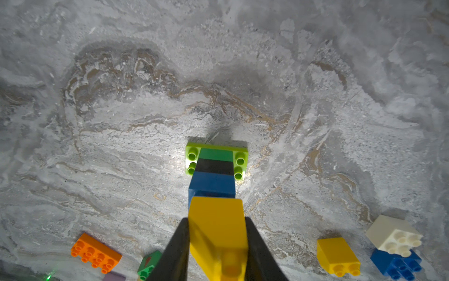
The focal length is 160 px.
**how should the end effector move to reach the yellow brick near (216, 208), relative to itself
[mm] Use a full sentence.**
Measured from the fingertips in the gripper frame, the yellow brick near (216, 208) lies 1mm left, 15mm up and 0mm back.

**which direction should the robot hand go, and how much, to face the tower near (211, 182) straight on
[mm] Use a full sentence.**
To face the tower near (211, 182) head-on, the hand should translate 5mm left and 11mm up.

**Robot, how far forward along the tool axis is the tower near (211, 182) from your fingertips (mm)? Use a full sentence.**
In the gripper's forward direction, the gap from the tips to the tower near (211, 182) measures 25mm.

